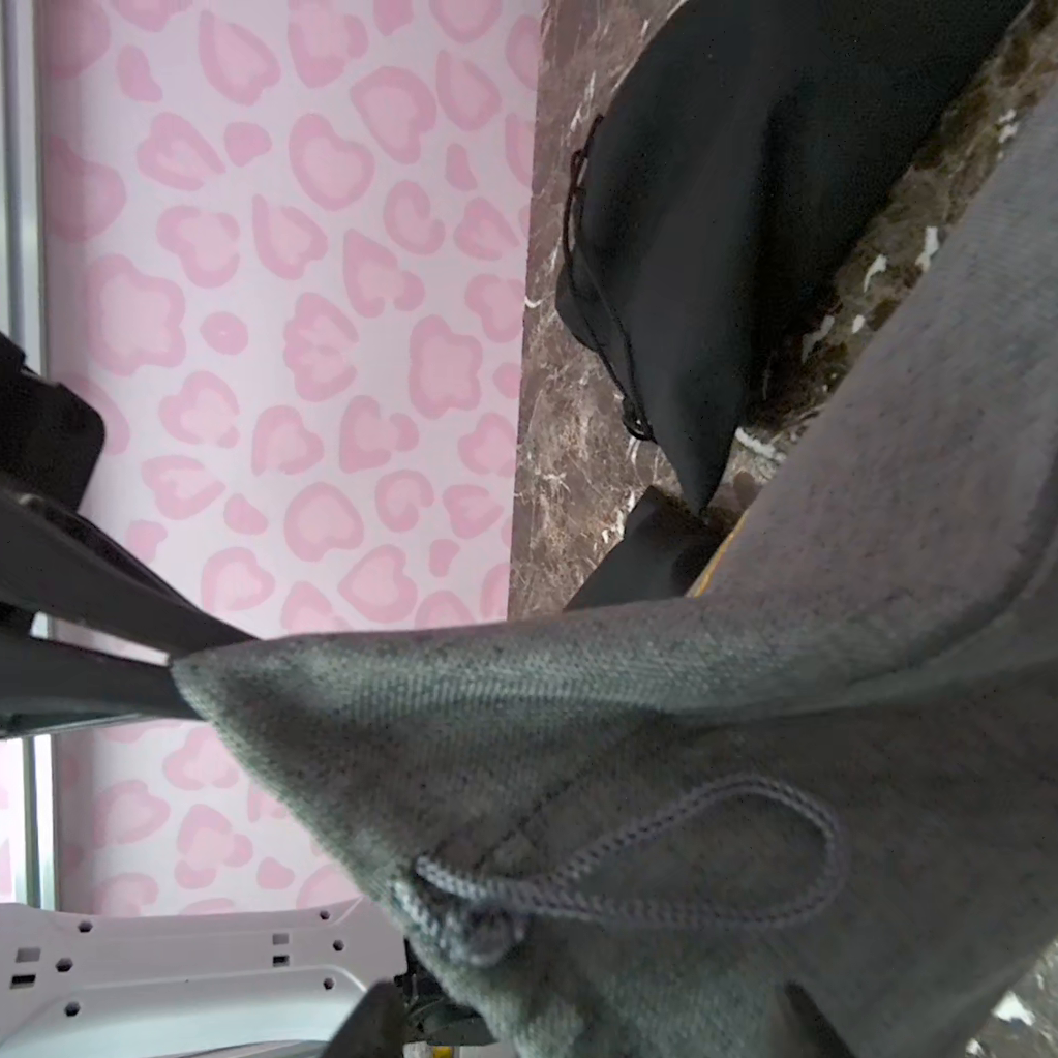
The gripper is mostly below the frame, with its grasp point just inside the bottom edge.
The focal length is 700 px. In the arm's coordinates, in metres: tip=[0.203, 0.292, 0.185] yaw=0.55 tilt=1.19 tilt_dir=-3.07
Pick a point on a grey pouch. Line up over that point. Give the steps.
Grey pouch: at (595, 889)
Spot straight below the gripper: (721, 984)
Offset right in the image ≈ -0.007 m
Offset up in the image ≈ 0.014 m
Image right, in the arm's axes = (cos(yaw), sin(yaw)) = (cos(0.55), sin(0.55)) = (0.853, 0.523)
Image up, in the arm's axes = (-sin(yaw), cos(yaw)) = (-0.523, 0.853)
Move = offset right × image right + offset up × image up = -0.007 × (0.853, 0.523) + 0.014 × (-0.523, 0.853) = (-0.013, 0.008) m
Goal = tip + move = (0.203, 0.292) + (-0.013, 0.008) = (0.190, 0.300) m
Distance to move = √((-0.013)² + 0.008²) = 0.015 m
Lined up before moving (within 0.02 m)? 0.015 < 0.02, so yes
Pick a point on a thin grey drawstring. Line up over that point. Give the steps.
Thin grey drawstring: at (477, 924)
Spot straight below the gripper: (721, 984)
Offset right in the image ≈ -0.011 m
Offset up in the image ≈ 0.010 m
Image right, in the arm's axes = (cos(yaw), sin(yaw)) = (cos(0.55), sin(0.55)) = (0.853, 0.523)
Image up, in the arm's axes = (-sin(yaw), cos(yaw)) = (-0.523, 0.853)
Move = offset right × image right + offset up × image up = -0.011 × (0.853, 0.523) + 0.010 × (-0.523, 0.853) = (-0.015, 0.003) m
Goal = tip + move = (0.203, 0.292) + (-0.015, 0.003) = (0.188, 0.295) m
Distance to move = √((-0.015)² + 0.003²) = 0.015 m
Lined up before moving (within 0.02 m)? 0.015 < 0.02, so yes
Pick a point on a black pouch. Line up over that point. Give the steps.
Black pouch: at (766, 122)
Spot straight below the gripper: (721, 984)
Offset right in the image ≈ -0.101 m, after correcting for the viewing angle (in raw pixels, the point is right of the landing spot)
Offset up in the image ≈ 0.202 m
Image right, in the arm's axes = (cos(yaw), sin(yaw)) = (cos(0.55), sin(0.55)) = (0.853, 0.523)
Image up, in the arm's axes = (-sin(yaw), cos(yaw)) = (-0.523, 0.853)
Move = offset right × image right + offset up × image up = -0.101 × (0.853, 0.523) + 0.202 × (-0.523, 0.853) = (-0.192, 0.119) m
Goal = tip + move = (0.203, 0.292) + (-0.192, 0.119) = (0.011, 0.411) m
Distance to move = √((-0.192)² + 0.119²) = 0.226 m
Lined up before moving (within 0.02 m)? 0.226 ≥ 0.02, so no
